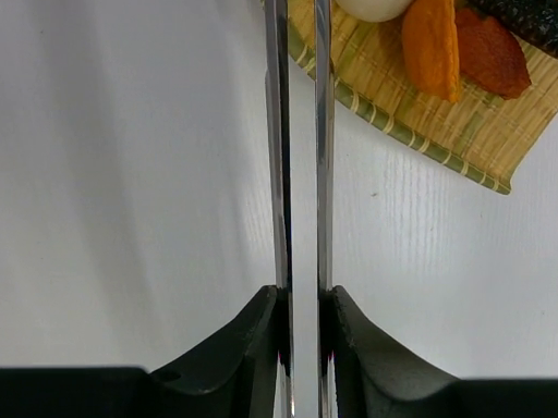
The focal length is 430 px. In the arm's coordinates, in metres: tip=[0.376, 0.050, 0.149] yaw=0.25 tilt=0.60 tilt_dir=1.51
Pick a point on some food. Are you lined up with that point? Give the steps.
Food: pixel (451, 39)
Spot straight below the gripper: (262, 210)
Error right in the picture ≈ 0.087 m
Error up in the picture ≈ 0.094 m
Picture right, in the arm's axes = (cos(yaw), sin(yaw)) = (cos(0.25), sin(0.25)) = (0.969, 0.247)
Picture up, in the arm's axes = (-sin(yaw), cos(yaw)) = (-0.247, 0.969)
Move = error right × picture right + error up × picture up = 0.087 × (0.969, 0.247) + 0.094 × (-0.247, 0.969) = (0.061, 0.113) m
Target = tip + move = (0.376, 0.050) + (0.061, 0.113) = (0.437, 0.163) m
Length of the move = √(0.061² + 0.113²) = 0.128 m
Lined up (within 0.02 m)? 0.128 ≥ 0.02, so no
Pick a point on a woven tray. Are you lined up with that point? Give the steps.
Woven tray: pixel (457, 132)
Spot straight below the gripper: (262, 210)
Error right in the picture ≈ 0.119 m
Error up in the picture ≈ 0.048 m
Picture right, in the arm's axes = (cos(yaw), sin(yaw)) = (cos(0.25), sin(0.25)) = (0.969, 0.247)
Picture up, in the arm's axes = (-sin(yaw), cos(yaw)) = (-0.247, 0.969)
Move = error right × picture right + error up × picture up = 0.119 × (0.969, 0.247) + 0.048 × (-0.247, 0.969) = (0.103, 0.076) m
Target = tip + move = (0.376, 0.050) + (0.103, 0.076) = (0.479, 0.126) m
Length of the move = √(0.103² + 0.076²) = 0.128 m
Lined up (within 0.02 m)? 0.128 ≥ 0.02, so no
